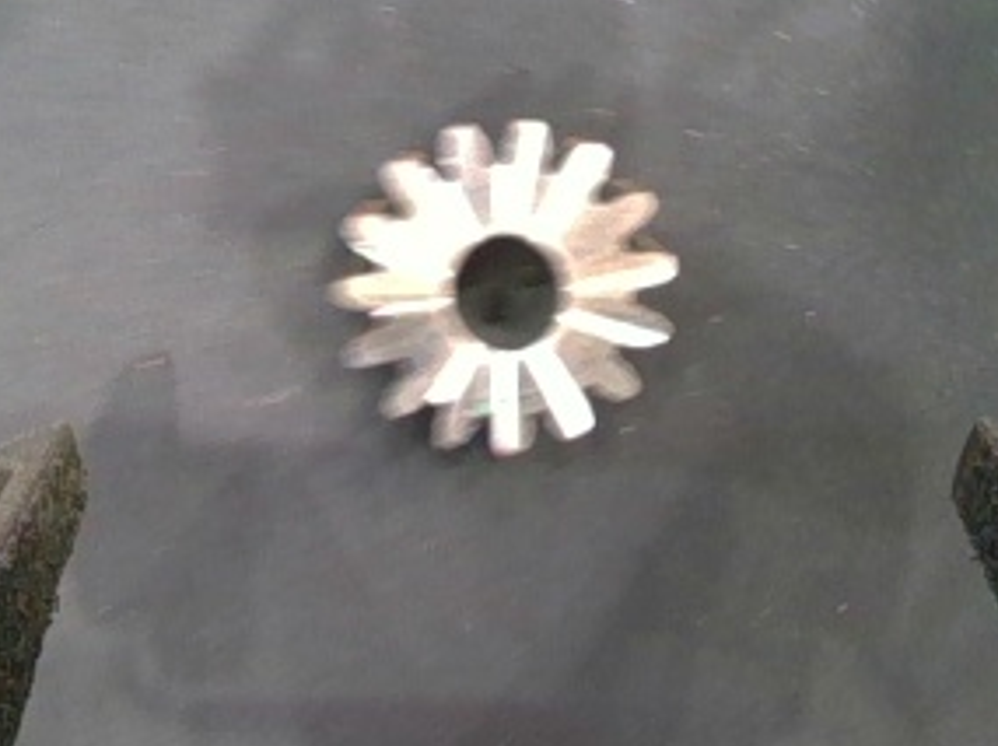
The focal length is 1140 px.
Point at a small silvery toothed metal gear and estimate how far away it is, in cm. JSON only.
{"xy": [495, 295], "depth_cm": 15.2}
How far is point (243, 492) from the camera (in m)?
0.185
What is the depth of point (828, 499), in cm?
18.1
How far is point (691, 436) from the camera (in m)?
0.178
